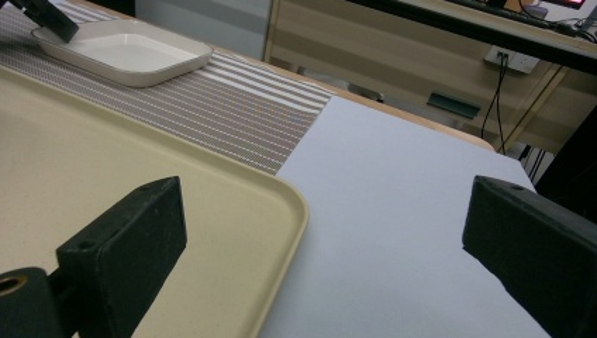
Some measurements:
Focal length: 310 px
What's the spatial distance between the spot at pixel 354,271 and the spot at pixel 310,221? Report lengths in cm. A rough figure will do. -> 4 cm
What's the camera depth reading for the spot at pixel 306,172? Report lengths in cm. A rough figure will do. -> 26 cm
From where this photo was taken, how far away is the spot at pixel 449,95? Report lengths in cm. A rough figure will do. -> 132 cm
Along the viewing direction, how far away is the spot at pixel 210,137? Report lengths in cm. A rough figure will do. -> 27 cm
Which has more distance from the camera: the spot at pixel 538,165 or the spot at pixel 193,85? -> the spot at pixel 538,165
From the camera, how far is the spot at pixel 354,271? Report lengths in cm. A rough figure will do. -> 19 cm
